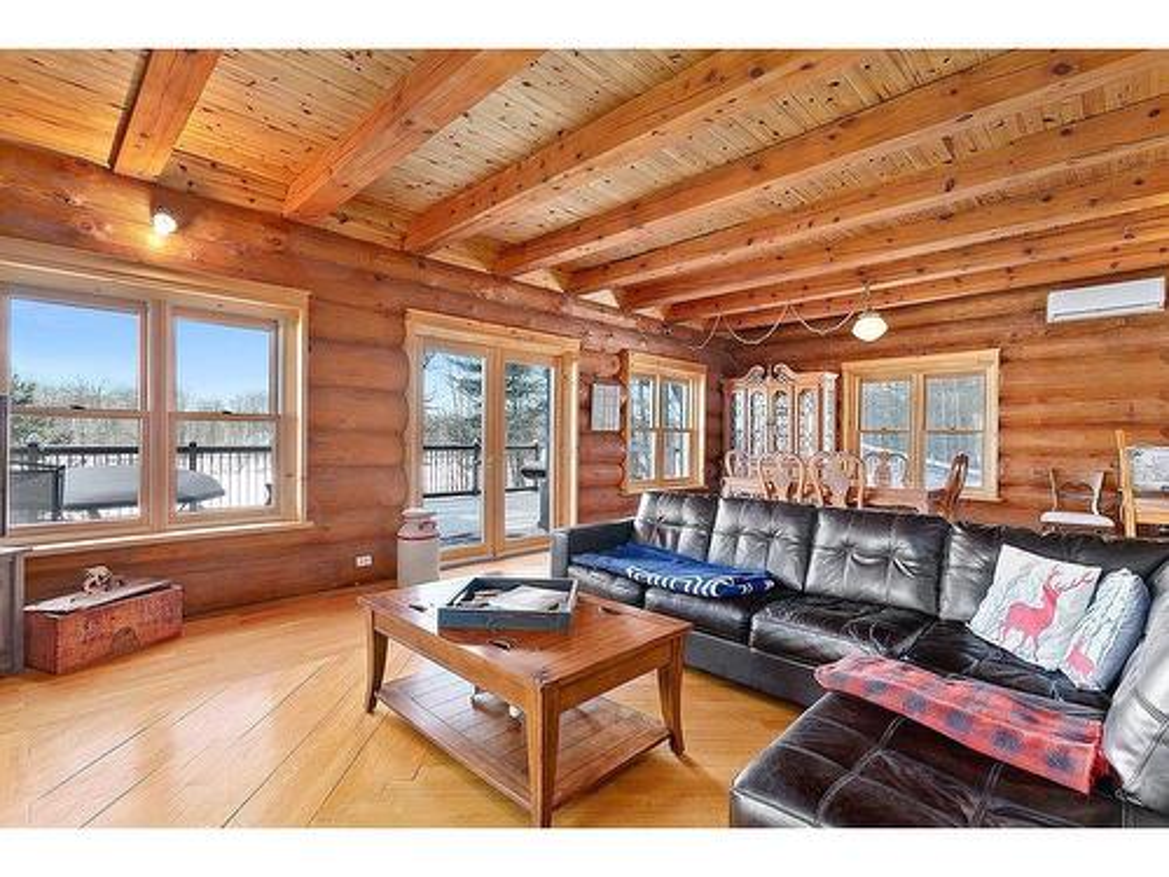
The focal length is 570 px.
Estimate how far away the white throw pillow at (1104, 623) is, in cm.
181.1
